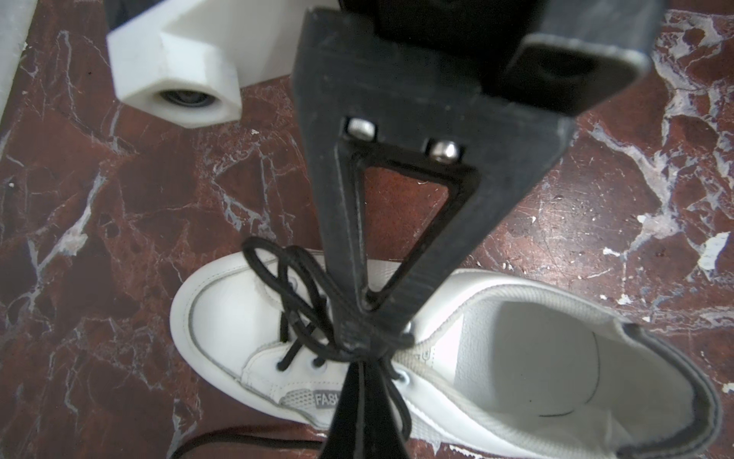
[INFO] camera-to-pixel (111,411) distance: 7.2 inches.
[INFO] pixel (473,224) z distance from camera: 2.5 inches.
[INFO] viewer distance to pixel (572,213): 6.8 inches.
